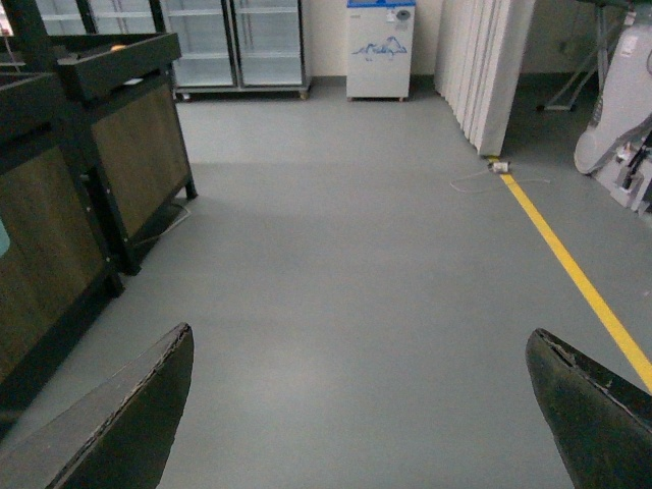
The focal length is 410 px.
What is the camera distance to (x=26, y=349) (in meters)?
0.995

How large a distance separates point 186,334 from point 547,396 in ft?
0.273

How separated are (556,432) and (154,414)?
0.086 meters

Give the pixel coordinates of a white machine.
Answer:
(621,102)

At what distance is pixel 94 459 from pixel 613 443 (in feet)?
0.295

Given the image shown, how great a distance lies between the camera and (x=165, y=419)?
8.5 centimetres

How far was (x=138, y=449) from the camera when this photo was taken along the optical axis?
0.249 ft

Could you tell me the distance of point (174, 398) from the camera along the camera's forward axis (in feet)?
0.290

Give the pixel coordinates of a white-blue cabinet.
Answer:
[379,46]

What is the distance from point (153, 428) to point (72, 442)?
0.019 metres

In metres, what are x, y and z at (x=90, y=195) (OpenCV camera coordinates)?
(-0.730, -0.168, 1.244)

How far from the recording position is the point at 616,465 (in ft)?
0.239

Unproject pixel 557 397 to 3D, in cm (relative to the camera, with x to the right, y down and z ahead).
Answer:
(5.0, 3.2, 8.7)

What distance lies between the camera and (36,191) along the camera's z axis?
3.389 feet

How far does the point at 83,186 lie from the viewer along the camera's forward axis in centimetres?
119.2

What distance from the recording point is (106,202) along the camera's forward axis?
1.261m
